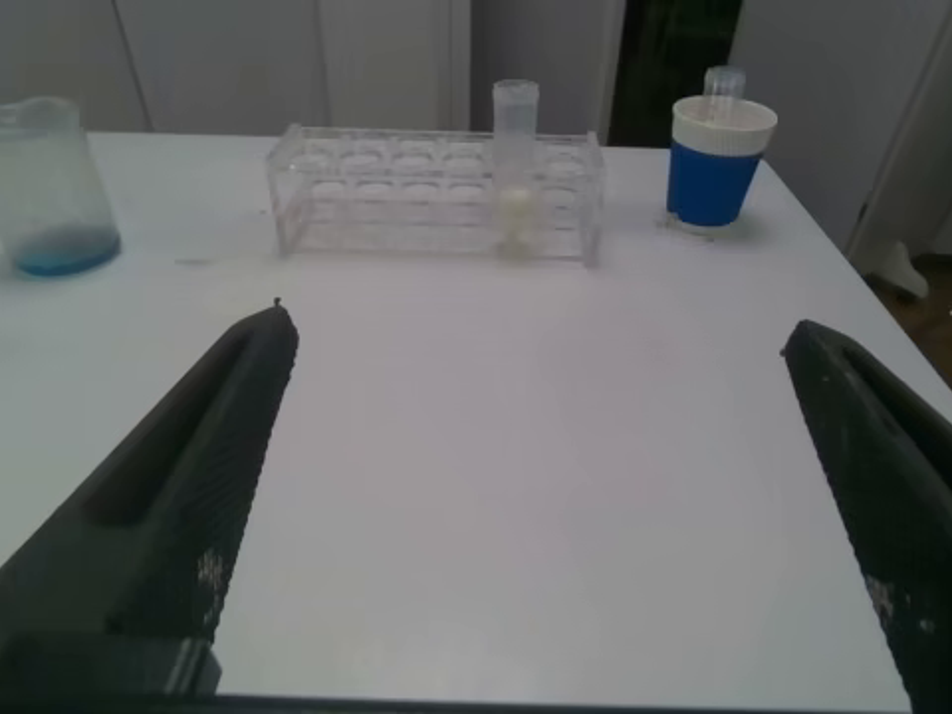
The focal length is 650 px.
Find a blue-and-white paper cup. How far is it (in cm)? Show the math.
Pixel: (718, 147)
Opposite edges: (717, 227), (724, 120)
Size in pixels = sqrt((724 - 717)^2 + (227 - 120)^2) = 107 px
Physical size: about 8.6 cm
Depth = focal length * physical size / size in pixels = 650 * 8.6 / 107 = 52.2 cm
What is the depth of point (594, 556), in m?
0.292
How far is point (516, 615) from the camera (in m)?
0.270
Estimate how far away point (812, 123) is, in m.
1.473
